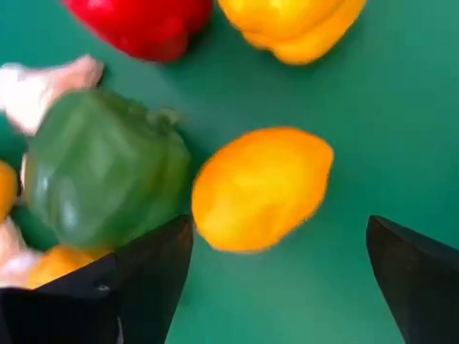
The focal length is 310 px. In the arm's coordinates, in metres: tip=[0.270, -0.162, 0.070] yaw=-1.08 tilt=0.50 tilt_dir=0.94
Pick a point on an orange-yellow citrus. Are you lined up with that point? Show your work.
Orange-yellow citrus: pixel (261, 187)
Where the gripper would land: (292, 223)
Offset right in the image ≈ -0.012 m
Offset up in the image ≈ 0.016 m
Image right, in the arm's axes = (cos(yaw), sin(yaw)) = (cos(-1.08), sin(-1.08)) = (0.471, -0.882)
Image up, in the arm's axes = (-sin(yaw), cos(yaw)) = (0.882, 0.471)
Move = offset right * image right + offset up * image up = -0.012 * (0.471, -0.882) + 0.016 * (0.882, 0.471) = (0.008, 0.018) m
New position = tip + move = (0.270, -0.162) + (0.008, 0.018) = (0.278, -0.144) m
Length of the move = sqrt(0.008^2 + 0.018^2) = 0.01970 m
Lined up (within 0.02 m)? 0.01970 < 0.02, so yes
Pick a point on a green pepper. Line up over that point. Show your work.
Green pepper: pixel (103, 166)
Where the gripper would land: (292, 223)
Offset right in the image ≈ -0.085 m
Offset up in the image ≈ 0.026 m
Image right, in the arm's axes = (cos(yaw), sin(yaw)) = (cos(-1.08), sin(-1.08)) = (0.471, -0.882)
Image up, in the arm's axes = (-sin(yaw), cos(yaw)) = (0.882, 0.471)
Move = offset right * image right + offset up * image up = -0.085 * (0.471, -0.882) + 0.026 * (0.882, 0.471) = (-0.017, 0.087) m
New position = tip + move = (0.270, -0.162) + (-0.017, 0.087) = (0.253, -0.075) m
Length of the move = sqrt((-0.017)^2 + 0.087^2) = 0.089 m
Lined up before moving (within 0.02 m)? 0.089 >= 0.02, so no
